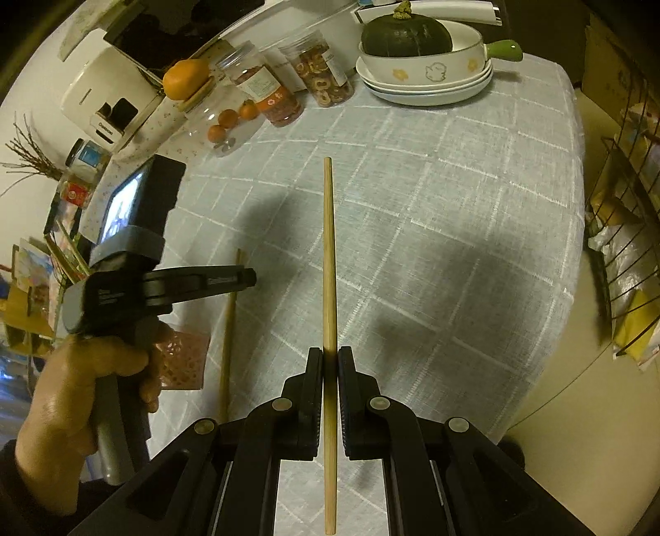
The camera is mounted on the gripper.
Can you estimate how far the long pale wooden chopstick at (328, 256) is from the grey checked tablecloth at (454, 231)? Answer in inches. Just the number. 4.5
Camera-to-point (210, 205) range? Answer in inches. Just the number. 13.7
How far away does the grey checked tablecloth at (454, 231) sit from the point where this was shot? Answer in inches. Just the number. 7.3
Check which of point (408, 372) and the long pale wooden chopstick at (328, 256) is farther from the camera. point (408, 372)
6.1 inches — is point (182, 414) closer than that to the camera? no
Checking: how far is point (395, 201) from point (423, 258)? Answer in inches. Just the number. 2.4
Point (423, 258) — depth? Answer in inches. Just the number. 7.5
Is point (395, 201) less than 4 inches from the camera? no
